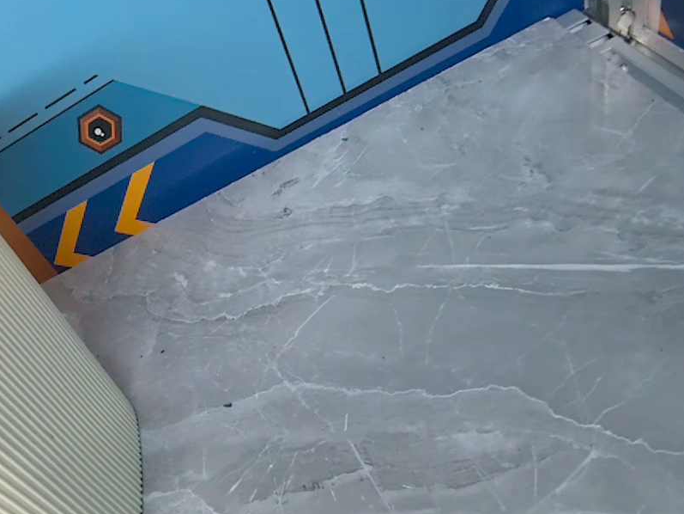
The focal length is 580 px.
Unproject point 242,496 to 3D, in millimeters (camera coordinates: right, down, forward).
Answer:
(-66, 150, 377)

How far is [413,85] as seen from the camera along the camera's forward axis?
63.0 centimetres

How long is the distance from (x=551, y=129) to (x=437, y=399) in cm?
23.2

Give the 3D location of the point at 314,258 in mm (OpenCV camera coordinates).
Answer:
(-27, 1, 503)

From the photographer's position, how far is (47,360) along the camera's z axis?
326 millimetres

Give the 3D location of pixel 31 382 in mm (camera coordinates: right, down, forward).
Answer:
(-177, 67, 296)

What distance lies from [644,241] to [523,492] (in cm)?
17.3

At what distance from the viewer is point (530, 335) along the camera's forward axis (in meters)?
0.409

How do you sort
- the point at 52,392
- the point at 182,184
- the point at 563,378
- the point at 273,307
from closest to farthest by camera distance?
the point at 52,392
the point at 563,378
the point at 273,307
the point at 182,184

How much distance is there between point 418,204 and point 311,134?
6.57 inches

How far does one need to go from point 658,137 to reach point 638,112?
29 mm

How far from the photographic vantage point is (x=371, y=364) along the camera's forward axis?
1.384 ft

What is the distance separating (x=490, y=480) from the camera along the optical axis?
355mm

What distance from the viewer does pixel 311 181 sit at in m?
0.568

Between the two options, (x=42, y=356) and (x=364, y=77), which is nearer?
(x=42, y=356)

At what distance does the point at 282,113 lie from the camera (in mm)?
603

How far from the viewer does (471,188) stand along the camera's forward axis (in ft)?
1.655

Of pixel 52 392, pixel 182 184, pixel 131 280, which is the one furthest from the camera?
pixel 182 184

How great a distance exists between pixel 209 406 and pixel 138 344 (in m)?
0.107

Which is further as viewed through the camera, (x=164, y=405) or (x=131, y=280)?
(x=131, y=280)

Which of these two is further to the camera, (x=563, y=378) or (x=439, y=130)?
(x=439, y=130)

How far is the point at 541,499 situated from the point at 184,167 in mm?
423

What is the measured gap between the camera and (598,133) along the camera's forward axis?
19.88 inches
